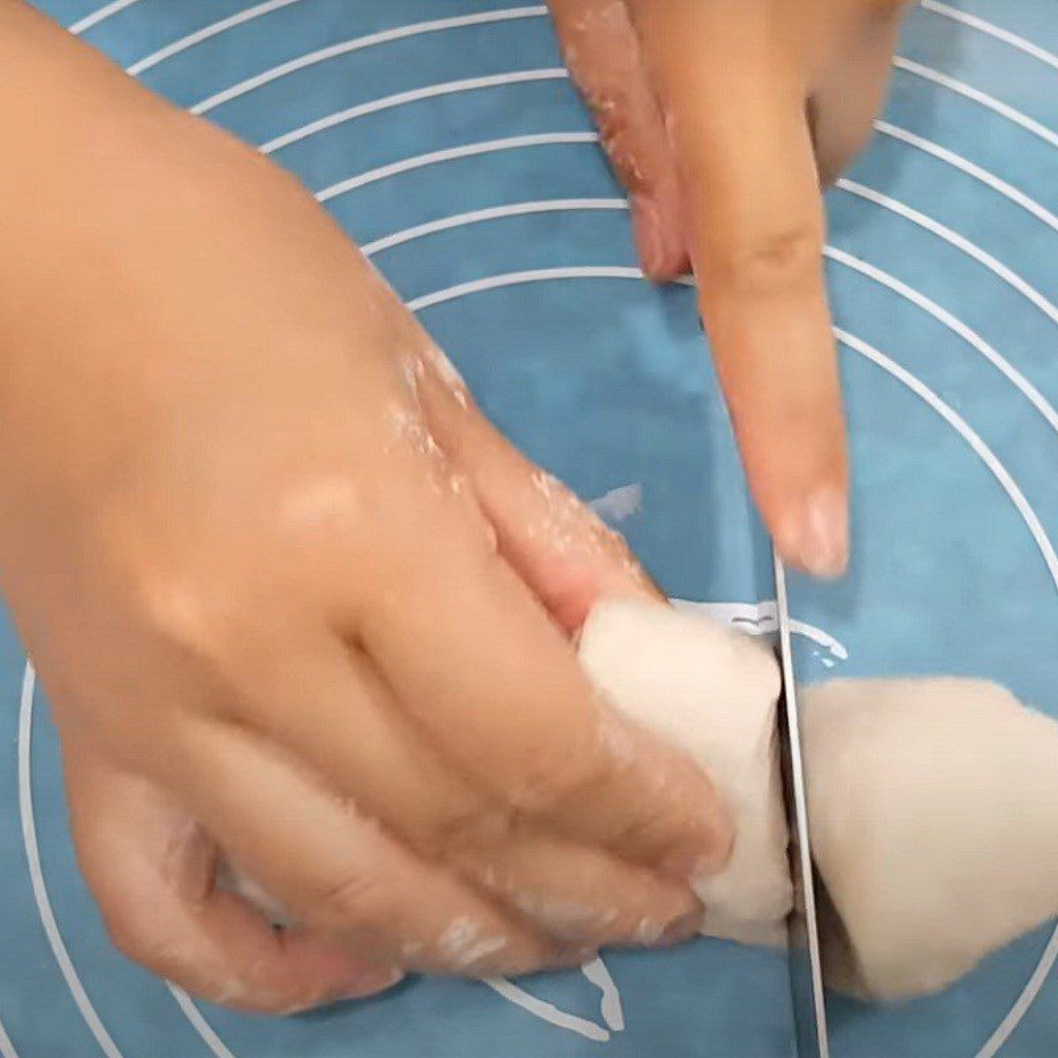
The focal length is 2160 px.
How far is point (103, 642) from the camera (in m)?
0.325
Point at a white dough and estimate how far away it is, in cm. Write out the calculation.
Position in the image: (716, 733)
Edge pixels: (650, 603), (784, 942)
Size in the image = √((784 − 650)² + (942 − 603)²) = 365 px
Actual size ≈ 5.7 cm
Depth = focal length × actual size / size in the image = 2160 × 5.7 / 365 = 33.7 cm
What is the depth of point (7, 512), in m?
0.330
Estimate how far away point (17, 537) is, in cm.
33.2
